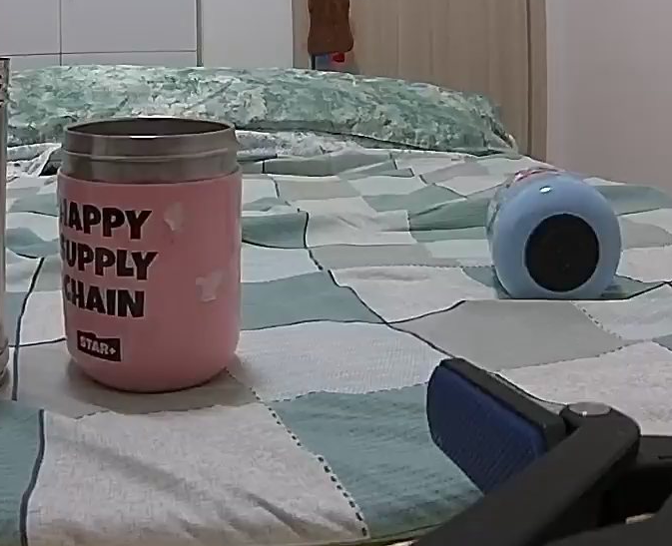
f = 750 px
Prompt: I want the one farther from the camera, pixel (56, 106) or pixel (304, 480). Reply in plain English.
Response: Looking at pixel (56, 106) and pixel (304, 480), the one further back is pixel (56, 106).

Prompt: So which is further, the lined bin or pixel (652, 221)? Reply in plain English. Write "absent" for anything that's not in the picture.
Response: absent

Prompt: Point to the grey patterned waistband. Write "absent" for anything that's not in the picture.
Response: absent

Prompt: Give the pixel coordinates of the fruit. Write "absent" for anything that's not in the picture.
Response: absent

